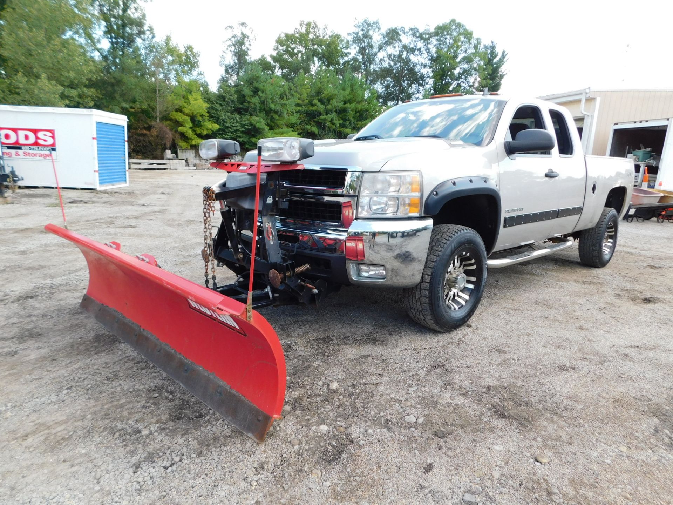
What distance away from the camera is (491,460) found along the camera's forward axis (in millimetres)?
2193

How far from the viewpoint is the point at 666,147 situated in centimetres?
1199

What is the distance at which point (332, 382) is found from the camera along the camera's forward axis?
9.55 ft

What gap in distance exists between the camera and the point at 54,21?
22125 mm

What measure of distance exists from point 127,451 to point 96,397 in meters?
0.61

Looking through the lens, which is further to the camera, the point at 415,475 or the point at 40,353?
the point at 40,353

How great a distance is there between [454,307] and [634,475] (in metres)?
1.75

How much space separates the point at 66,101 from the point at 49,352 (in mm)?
25106

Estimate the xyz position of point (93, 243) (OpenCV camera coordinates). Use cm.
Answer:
(-176, -6, 320)

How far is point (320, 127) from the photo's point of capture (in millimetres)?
38656

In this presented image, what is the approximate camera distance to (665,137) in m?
12.1

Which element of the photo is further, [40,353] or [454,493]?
[40,353]

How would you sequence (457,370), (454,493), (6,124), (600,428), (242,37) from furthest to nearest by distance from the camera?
(242,37), (6,124), (457,370), (600,428), (454,493)

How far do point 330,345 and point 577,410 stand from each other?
1709mm

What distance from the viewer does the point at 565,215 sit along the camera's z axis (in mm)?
4852

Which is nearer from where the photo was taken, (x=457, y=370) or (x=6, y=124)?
(x=457, y=370)

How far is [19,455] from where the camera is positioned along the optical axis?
2188 mm

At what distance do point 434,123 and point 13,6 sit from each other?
26642 mm

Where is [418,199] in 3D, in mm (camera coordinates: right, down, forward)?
(572, -369, 3092)

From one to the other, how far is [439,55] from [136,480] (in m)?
68.5

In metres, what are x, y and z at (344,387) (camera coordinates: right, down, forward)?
(0.05, 0.87, 2.86)

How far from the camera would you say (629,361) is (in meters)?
3.29

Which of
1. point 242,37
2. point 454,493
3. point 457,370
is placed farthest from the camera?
point 242,37
